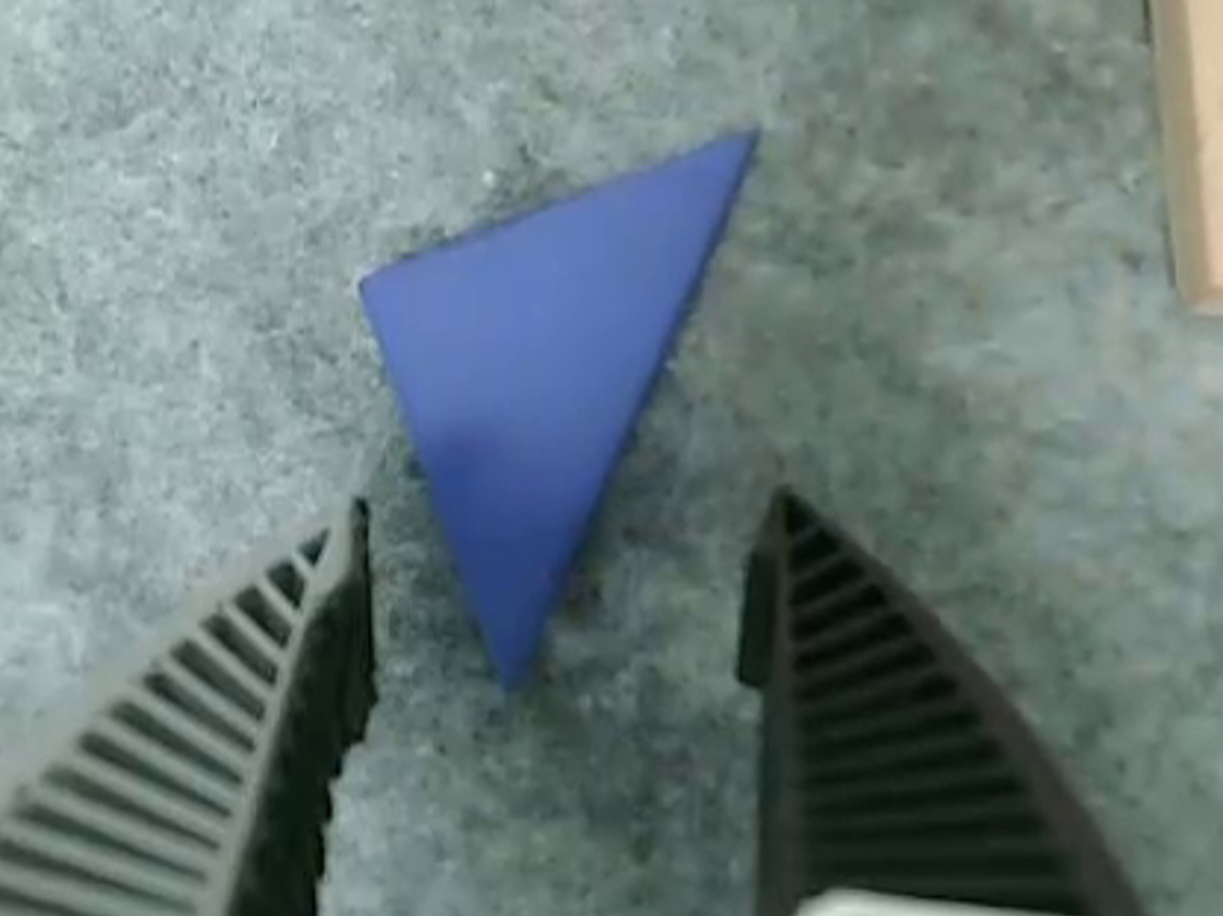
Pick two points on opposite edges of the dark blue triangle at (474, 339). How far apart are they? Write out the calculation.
Real size: about 2.9 cm
Edge pixels: (361, 289), (644, 414)
Size in the image = sqrt((644 - 361)^2 + (414 - 289)^2) = 309 px
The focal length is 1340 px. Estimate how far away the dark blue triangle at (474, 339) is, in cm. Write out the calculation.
Depth = focal length * real size / size in the image = 1340 * 2.9 / 309 = 12.6 cm
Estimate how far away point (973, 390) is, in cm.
13.3
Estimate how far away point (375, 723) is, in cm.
13.1
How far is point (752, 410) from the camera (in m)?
0.133
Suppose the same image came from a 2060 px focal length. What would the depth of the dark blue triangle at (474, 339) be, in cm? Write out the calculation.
Depth = focal length * real size / size in the image = 2060 * 2.9 / 309 = 19.3 cm
